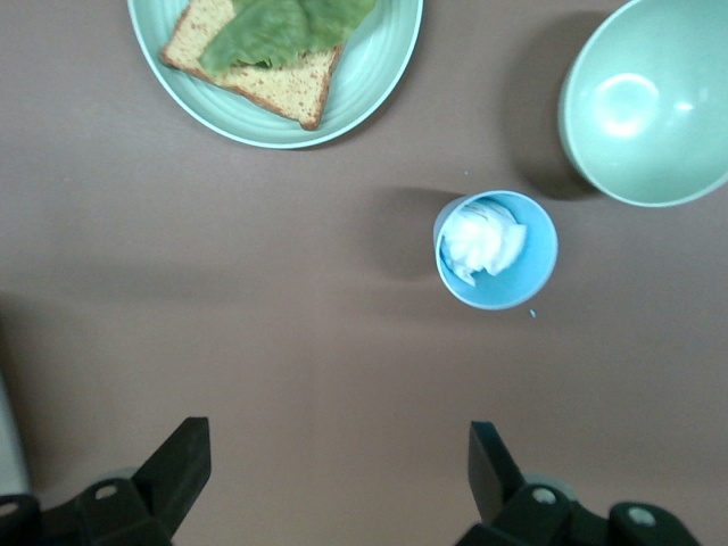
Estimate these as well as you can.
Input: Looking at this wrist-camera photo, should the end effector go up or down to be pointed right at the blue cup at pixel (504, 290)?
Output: Up.
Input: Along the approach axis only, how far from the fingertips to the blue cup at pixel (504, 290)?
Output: 5.8 inches.
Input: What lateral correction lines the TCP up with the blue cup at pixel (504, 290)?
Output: Right: 4.1 inches.
